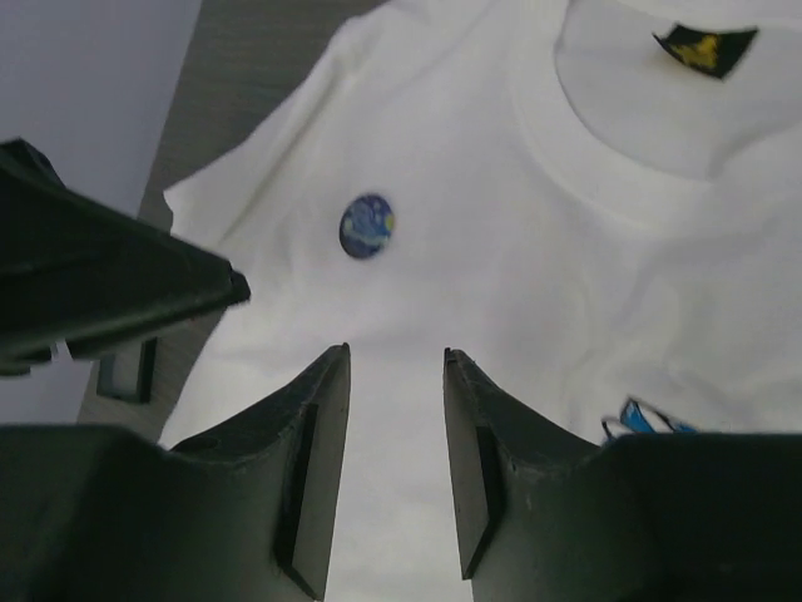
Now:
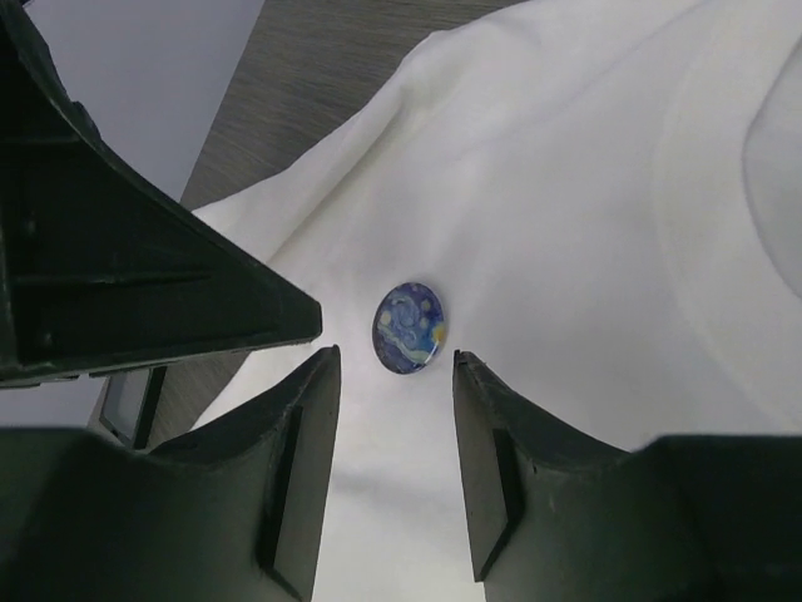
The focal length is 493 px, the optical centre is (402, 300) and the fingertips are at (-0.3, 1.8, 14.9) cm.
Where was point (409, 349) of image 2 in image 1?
[369, 238]
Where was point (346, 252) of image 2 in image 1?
[309, 188]
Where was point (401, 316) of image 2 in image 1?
[360, 219]
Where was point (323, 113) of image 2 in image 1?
[269, 94]
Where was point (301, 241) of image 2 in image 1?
[273, 187]
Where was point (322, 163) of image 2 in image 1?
[277, 128]
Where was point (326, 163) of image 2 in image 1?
[280, 127]
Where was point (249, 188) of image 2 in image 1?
[212, 162]
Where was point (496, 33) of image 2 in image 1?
[395, 12]
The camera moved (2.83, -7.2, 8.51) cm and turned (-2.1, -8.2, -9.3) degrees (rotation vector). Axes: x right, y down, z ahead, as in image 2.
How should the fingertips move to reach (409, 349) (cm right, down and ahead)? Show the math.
In image 1: (369, 238)
Lens distortion: small
Without the rotation = (369, 238) rotated by (2.1, 8.2, 9.3) degrees = (451, 221)
Parallax in y = 221 - 349 = -128 px
Pixels from centre = 221 - 300 = -79 px
Depth = (focal length * move down - pixels from centre * move ahead) / parallax = (493 * (-7.2) - (-79) * 8.51) / (-128) = (-3549.6 - (-672.29)) / (-128) = -2877.31 / (-128) = 22.5 cm
Right of the camera = (x - centre x) * depth / focal length = (409 - 402) * 22.5 / 493 = 0.3 cm
Down from the camera = (y - centre y) * depth / focal length = (349 - 300) * 22.5 / 493 = 2.2 cm
Offset = (right, down, depth) - fingertips = (0.3, 2.2, 22.5) - (-0.3, 1.8, 14.9) = (0.6, 0.4, 7.6) cm
Would closing now pinch that exact spot? no
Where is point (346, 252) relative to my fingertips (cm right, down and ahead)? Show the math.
In image 1: (309, 188)
Lens distortion: small
Without the rotation = (309, 188) rotated by (2.1, 8.2, 9.3) degrees = (400, 163)
Parallax in y = 163 - 252 = -89 px
Pixels from centre = 163 - 300 = -137 px
Depth = (focal length * move down - pixels from centre * move ahead) / parallax = (493 * (-7.2) - (-137) * 8.51) / (-89) = (-3549.6 - (-1165.87)) / (-89) = -2383.73 / (-89) = 26.8 cm
Right of the camera = (x - centre x) * depth / focal length = (346 - 402) * 26.8 / 493 = -3.0 cm
Down from the camera = (y - centre y) * depth / focal length = (252 - 300) * 26.8 / 493 = -2.6 cm
Offset = (right, down, depth) - fingertips = (-3.0, -2.6, 26.8) - (-0.3, 1.8, 14.9) = (-2.7, -4.4, 11.9) cm
Would closing now pinch that exact spot? no
